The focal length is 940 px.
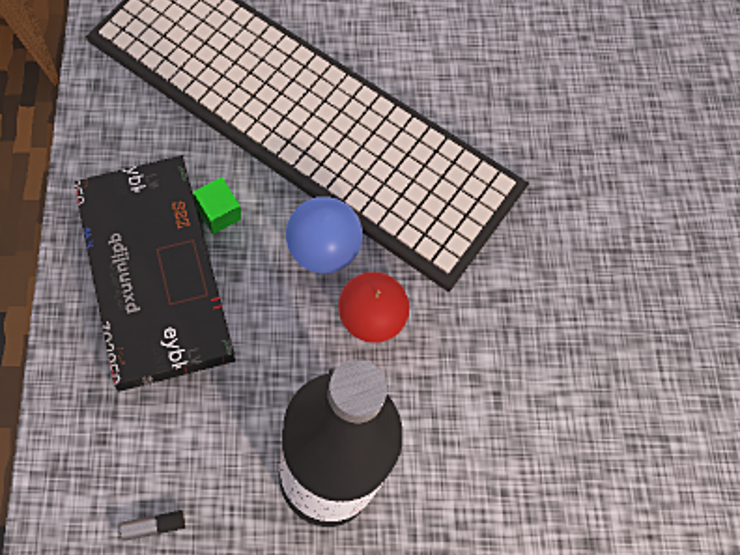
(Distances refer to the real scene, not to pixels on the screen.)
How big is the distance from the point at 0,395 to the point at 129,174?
3.367ft

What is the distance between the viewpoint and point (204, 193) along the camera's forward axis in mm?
831

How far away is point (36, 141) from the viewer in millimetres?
1881

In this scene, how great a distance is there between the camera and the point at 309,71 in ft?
2.959

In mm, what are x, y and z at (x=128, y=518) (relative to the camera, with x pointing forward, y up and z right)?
(761, -193, -193)

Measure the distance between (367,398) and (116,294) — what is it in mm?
362

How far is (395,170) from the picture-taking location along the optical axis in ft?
2.877

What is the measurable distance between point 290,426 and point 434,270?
284 millimetres

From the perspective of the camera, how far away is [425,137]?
889 mm

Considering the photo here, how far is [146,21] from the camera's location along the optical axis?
905mm

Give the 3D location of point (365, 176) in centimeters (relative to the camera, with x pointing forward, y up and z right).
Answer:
(86.9, 9.2, -0.4)

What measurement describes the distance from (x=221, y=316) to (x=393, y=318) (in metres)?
0.144

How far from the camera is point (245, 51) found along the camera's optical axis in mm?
907

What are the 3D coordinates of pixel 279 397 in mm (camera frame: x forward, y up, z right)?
(808, -100, -77)

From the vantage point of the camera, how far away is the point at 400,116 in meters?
0.894

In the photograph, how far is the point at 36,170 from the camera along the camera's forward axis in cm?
185.7

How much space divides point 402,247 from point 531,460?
203 millimetres
